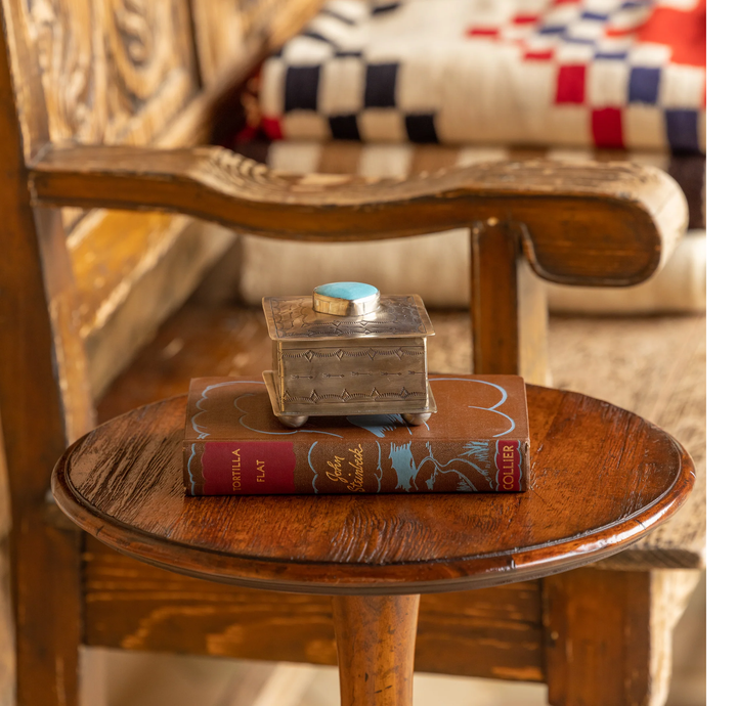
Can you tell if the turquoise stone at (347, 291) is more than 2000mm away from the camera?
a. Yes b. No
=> b
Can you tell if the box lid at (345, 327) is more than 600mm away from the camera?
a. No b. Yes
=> b
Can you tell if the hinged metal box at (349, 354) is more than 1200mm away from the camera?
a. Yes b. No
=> b
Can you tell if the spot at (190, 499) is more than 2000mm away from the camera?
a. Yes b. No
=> b
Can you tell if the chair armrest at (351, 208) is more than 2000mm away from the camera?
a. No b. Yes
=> a
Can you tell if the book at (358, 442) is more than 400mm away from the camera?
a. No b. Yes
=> b
